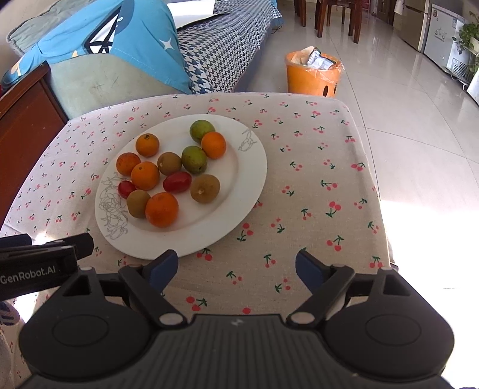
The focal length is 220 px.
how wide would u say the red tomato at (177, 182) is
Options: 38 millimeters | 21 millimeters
21 millimeters
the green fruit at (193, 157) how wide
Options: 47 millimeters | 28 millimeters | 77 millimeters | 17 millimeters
28 millimeters
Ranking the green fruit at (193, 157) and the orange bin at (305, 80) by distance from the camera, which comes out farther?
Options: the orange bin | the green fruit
the orange bin
